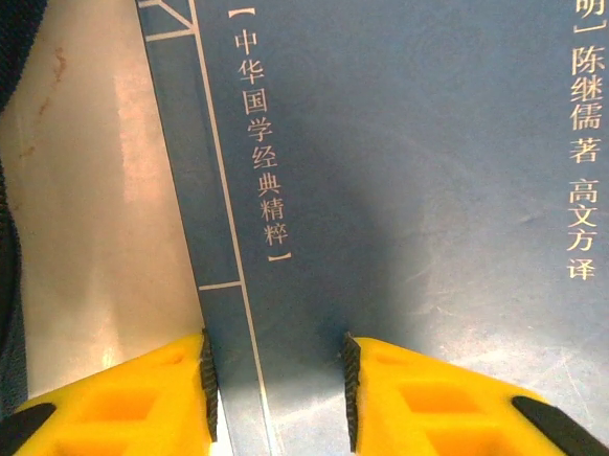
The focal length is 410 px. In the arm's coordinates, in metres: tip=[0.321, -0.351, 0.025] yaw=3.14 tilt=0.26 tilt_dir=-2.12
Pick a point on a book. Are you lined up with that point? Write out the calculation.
Book: at (385, 132)
Where the gripper would land: (282, 357)
Offset right in the picture ≈ 0.020 m
Offset up in the picture ≈ 0.051 m
Picture right, in the arm's axes = (cos(yaw), sin(yaw)) = (cos(3.14), sin(3.14)) = (-1.000, 0.002)
Picture up, in the arm's axes = (-sin(yaw), cos(yaw)) = (-0.002, -1.000)
Move = offset right * picture right + offset up * picture up = 0.020 * (-1.000, 0.002) + 0.051 * (-0.002, -1.000) = (-0.020, -0.051) m
New position = tip + move = (0.321, -0.351) + (-0.020, -0.051) = (0.301, -0.402) m
Length of the move = sqrt((-0.020)^2 + (-0.051)^2) = 0.055 m
Lined up (within 0.02 m)? 0.055 >= 0.02, so no
